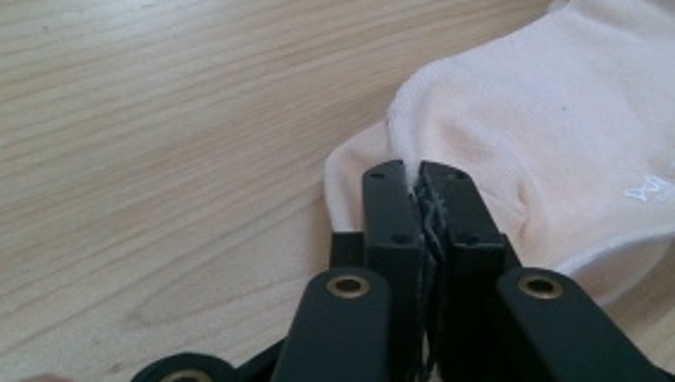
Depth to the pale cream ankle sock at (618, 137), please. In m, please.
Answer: 0.142 m
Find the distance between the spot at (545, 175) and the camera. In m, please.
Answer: 0.123 m
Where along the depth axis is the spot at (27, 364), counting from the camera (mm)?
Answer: 110 mm
